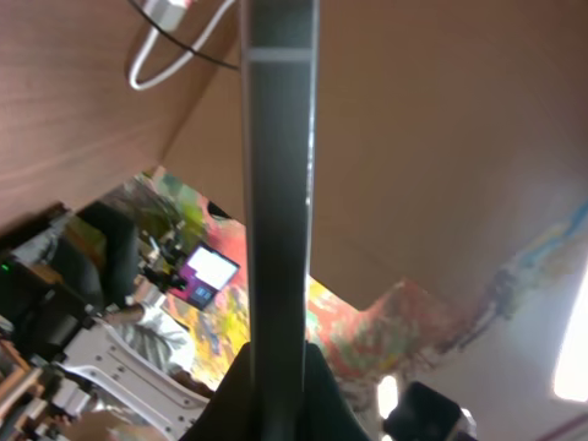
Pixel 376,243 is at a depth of 0.95 m.
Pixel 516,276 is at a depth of 2.71 m.
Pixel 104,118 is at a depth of 0.53 m.
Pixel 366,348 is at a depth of 3.22 m.
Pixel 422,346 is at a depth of 3.10 m.
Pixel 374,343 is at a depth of 3.19 m.
